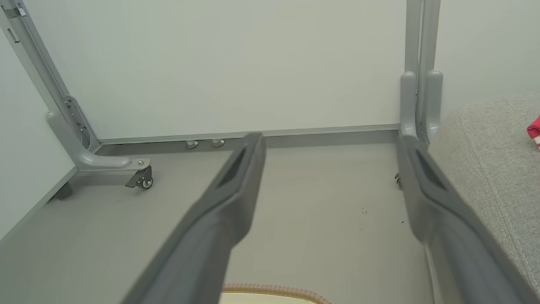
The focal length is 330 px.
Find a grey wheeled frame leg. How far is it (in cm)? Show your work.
Position in the image: (91, 163)
Edges: (56, 136), (151, 184)
Apparent size = sqrt((151 - 56)^2 + (184 - 136)^2) = 106 px
Actual size: about 27.1 cm
Depth = focal length * actual size / apparent size = 330 * 27.1 / 106 = 84.4 cm
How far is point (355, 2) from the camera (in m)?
0.77
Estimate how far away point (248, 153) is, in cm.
10.1
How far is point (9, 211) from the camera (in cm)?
71.4
